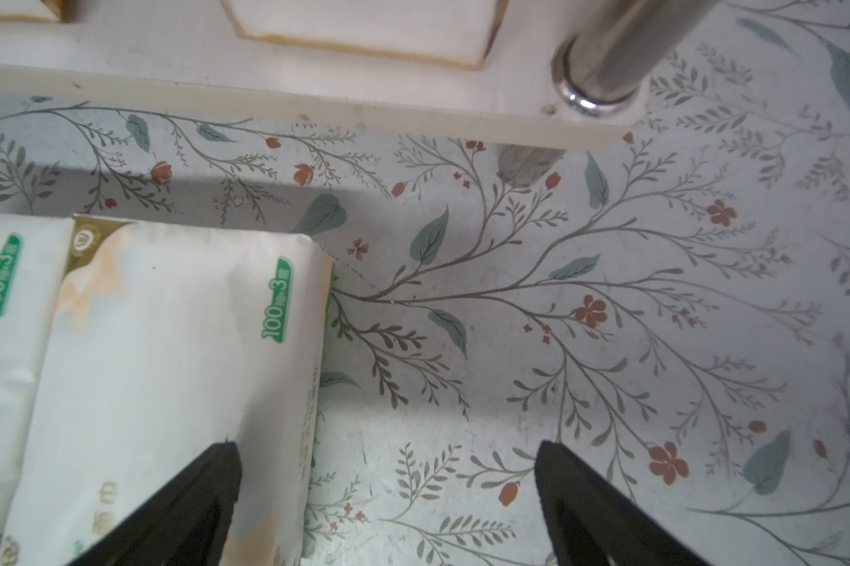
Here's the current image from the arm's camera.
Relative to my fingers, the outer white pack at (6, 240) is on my left.
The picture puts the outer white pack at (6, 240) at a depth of one hundred seventeen millimetres.
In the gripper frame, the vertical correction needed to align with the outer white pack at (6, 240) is forty-eight millimetres up.
